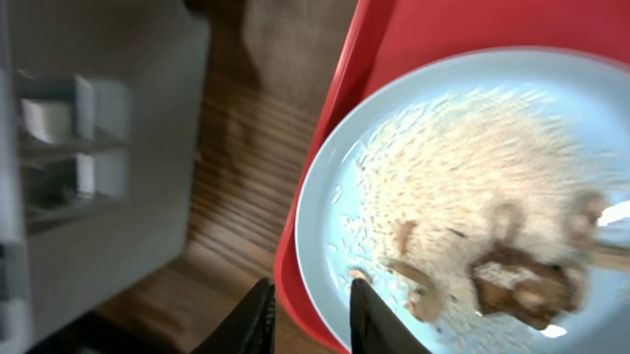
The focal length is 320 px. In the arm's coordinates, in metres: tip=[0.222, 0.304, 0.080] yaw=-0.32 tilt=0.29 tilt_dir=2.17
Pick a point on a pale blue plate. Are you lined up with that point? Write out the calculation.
Pale blue plate: pixel (585, 80)
Spot straight below the gripper: (348, 203)
Gap right in the picture: about 0.096 m
Gap up in the picture: about 0.063 m
Picture right, in the arm's axes = (cos(yaw), sin(yaw)) = (cos(-0.32), sin(-0.32)) = (0.949, -0.315)
Picture up, in the arm's axes = (-sin(yaw), cos(yaw)) = (0.315, 0.949)
Move = gap right * picture right + gap up * picture up = 0.096 * (0.949, -0.315) + 0.063 * (0.315, 0.949) = (0.111, 0.030) m
New position = tip + move = (0.222, 0.304) + (0.111, 0.030) = (0.333, 0.334) m
Length of the move = sqrt(0.111^2 + 0.030^2) = 0.115 m
Lined up (within 0.02 m)? 0.115 >= 0.02, so no
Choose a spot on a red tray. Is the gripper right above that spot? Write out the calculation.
Red tray: pixel (408, 32)
Spot straight below the gripper: (348, 203)
Gap right in the picture: about 0.024 m
Gap up in the picture: about 0.086 m
Picture right, in the arm's axes = (cos(yaw), sin(yaw)) = (cos(-0.32), sin(-0.32)) = (0.949, -0.315)
Picture up, in the arm's axes = (-sin(yaw), cos(yaw)) = (0.315, 0.949)
Move = gap right * picture right + gap up * picture up = 0.024 * (0.949, -0.315) + 0.086 * (0.315, 0.949) = (0.050, 0.074) m
New position = tip + move = (0.222, 0.304) + (0.050, 0.074) = (0.272, 0.378) m
Length of the move = sqrt(0.050^2 + 0.074^2) = 0.089 m
Lined up (within 0.02 m)? 0.089 >= 0.02, so no
